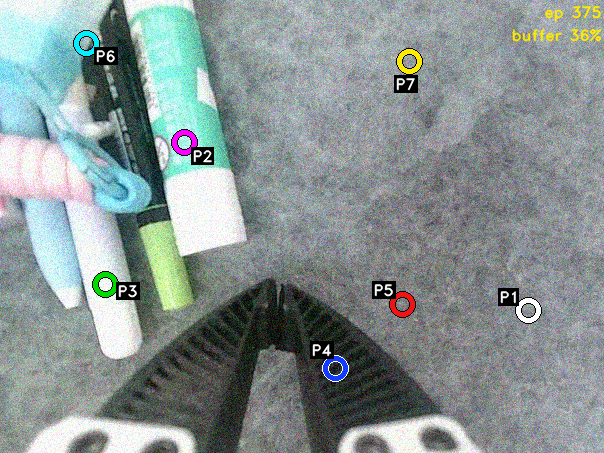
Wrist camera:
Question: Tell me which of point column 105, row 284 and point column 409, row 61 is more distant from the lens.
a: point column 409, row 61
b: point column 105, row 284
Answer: a

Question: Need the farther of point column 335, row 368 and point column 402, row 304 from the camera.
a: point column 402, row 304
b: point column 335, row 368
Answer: a

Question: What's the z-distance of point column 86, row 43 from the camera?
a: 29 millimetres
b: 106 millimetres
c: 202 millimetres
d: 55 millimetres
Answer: b

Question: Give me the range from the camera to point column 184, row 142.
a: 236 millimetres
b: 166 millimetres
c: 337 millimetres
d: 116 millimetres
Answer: d

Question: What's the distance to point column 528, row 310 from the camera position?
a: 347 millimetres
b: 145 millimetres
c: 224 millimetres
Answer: b

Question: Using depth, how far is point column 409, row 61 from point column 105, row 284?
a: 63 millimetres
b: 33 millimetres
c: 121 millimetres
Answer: c

